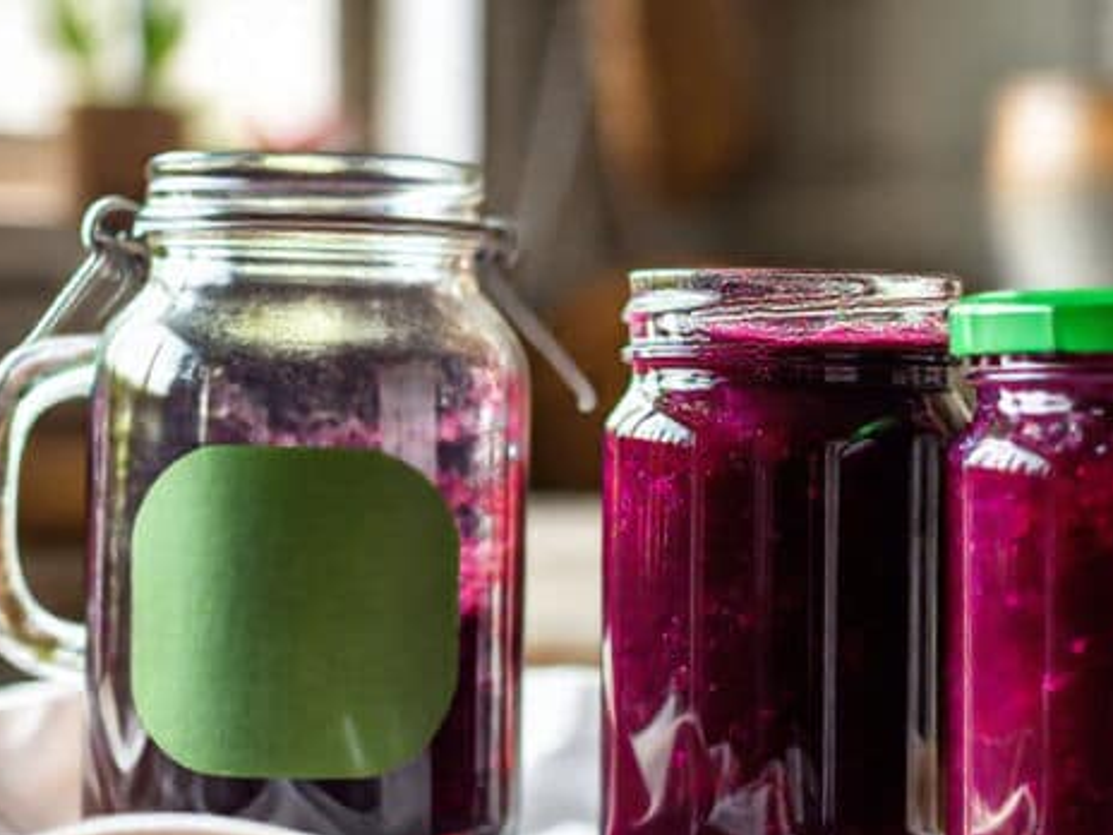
The span of the metal wire clasp near (99, 272) from edge to edge is 1.2 cm.
The glass jar with handle near (284, 500) lies at a distance from the metal wire clasp near (99, 272) of about 9.5 cm.
